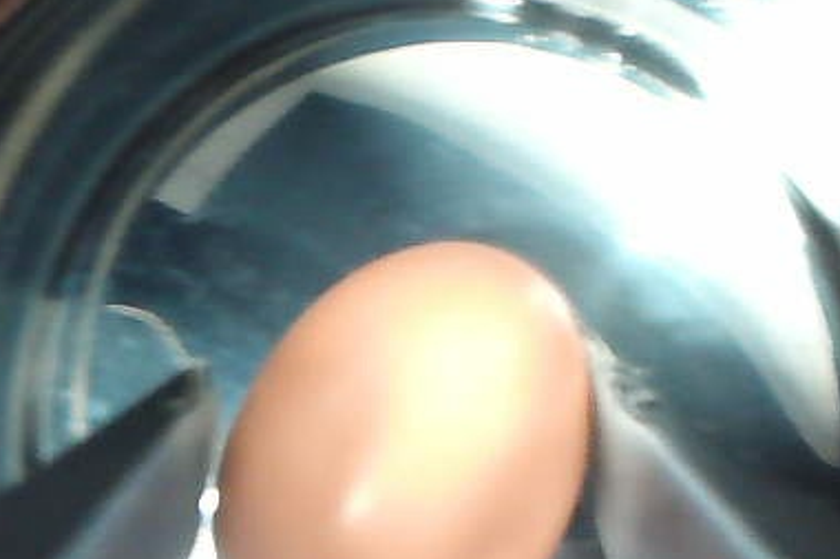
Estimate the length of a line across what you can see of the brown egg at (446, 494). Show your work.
True size: about 3.9 cm
Opposite edges: (250, 396), (554, 548)
Size in the image = sqrt((554 - 250)^2 + (548 - 396)^2) = 340 px
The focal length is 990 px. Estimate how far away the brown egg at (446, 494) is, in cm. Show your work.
Depth = focal length * true size / size in the image = 990 * 3.9 / 340 = 11.4 cm
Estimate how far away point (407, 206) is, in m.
0.181
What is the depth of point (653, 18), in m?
0.167
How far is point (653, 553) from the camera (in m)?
0.111
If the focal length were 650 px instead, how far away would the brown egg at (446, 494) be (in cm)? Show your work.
Depth = focal length * true size / size in the image = 650 * 3.9 / 340 = 7.5 cm
